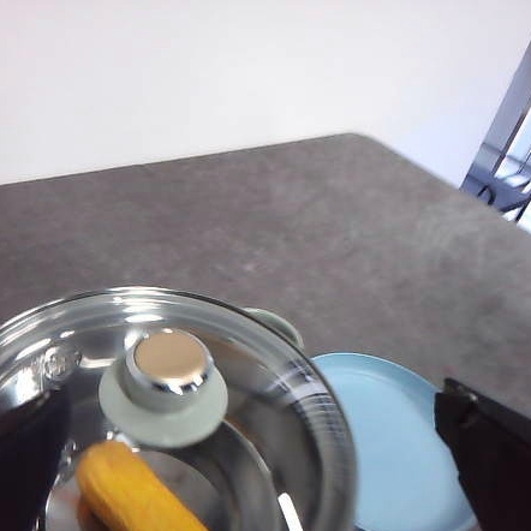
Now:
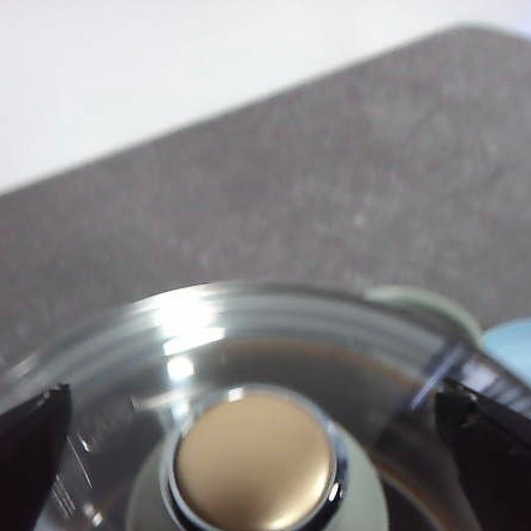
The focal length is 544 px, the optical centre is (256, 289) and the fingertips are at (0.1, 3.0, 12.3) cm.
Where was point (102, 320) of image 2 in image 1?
[82, 292]
